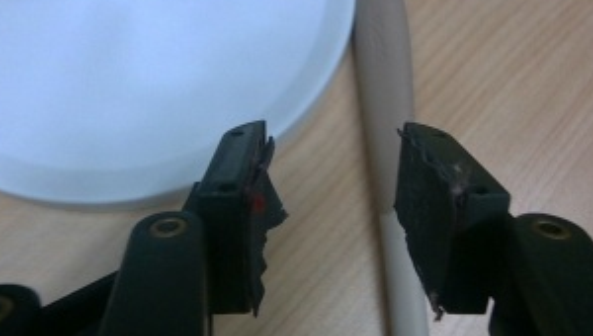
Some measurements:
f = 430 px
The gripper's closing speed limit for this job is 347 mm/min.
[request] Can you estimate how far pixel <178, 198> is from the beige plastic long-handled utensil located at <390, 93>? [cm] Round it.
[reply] approximately 10 centimetres
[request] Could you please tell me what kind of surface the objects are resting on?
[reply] They are resting on a light brown surface with a wood-grain look.
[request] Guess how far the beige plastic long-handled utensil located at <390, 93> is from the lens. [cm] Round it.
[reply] approximately 18 centimetres
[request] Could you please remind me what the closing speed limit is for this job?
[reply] The closing speed limit for this job is 347 mm/min.
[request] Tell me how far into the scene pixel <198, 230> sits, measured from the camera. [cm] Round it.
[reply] approximately 7 centimetres
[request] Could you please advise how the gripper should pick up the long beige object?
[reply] Please close the jaws gently on either side of its narrow body, keeping clear of the item next to it.
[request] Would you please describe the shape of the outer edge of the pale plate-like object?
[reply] Curved and rounded
